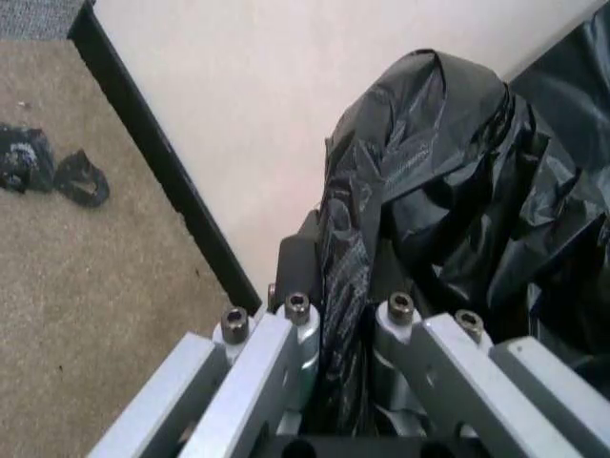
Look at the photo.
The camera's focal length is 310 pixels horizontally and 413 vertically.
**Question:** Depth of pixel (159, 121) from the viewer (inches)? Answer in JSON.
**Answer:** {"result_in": 19.4}

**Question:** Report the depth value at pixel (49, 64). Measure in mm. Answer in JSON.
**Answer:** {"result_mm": 435}

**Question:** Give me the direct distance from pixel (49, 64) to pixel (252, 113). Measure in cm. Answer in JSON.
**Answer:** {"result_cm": 29.5}

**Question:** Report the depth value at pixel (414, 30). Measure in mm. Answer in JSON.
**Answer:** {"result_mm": 360}

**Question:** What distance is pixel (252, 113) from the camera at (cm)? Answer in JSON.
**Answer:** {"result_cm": 44.7}

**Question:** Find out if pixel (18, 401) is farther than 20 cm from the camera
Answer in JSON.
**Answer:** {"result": true}

